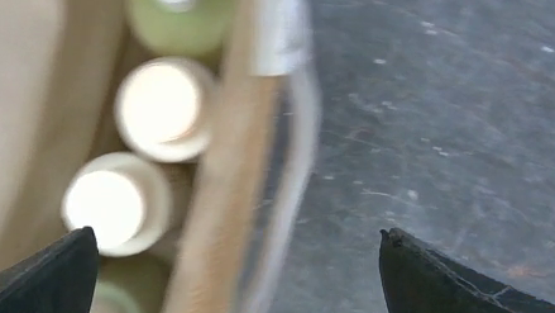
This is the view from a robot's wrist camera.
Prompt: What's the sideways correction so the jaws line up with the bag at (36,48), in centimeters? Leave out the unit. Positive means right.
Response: -11.8

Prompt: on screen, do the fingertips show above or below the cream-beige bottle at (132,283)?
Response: above

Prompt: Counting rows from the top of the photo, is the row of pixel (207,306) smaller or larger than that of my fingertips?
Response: larger

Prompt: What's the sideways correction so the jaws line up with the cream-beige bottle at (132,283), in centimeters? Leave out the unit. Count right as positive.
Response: -7.4

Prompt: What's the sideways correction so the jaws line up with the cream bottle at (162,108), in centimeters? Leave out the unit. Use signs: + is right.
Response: -4.5

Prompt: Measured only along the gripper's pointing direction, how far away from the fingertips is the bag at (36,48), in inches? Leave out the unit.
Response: 6.4

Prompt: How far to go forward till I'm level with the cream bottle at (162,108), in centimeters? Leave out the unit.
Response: 14.0

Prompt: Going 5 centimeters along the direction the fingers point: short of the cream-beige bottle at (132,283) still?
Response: yes

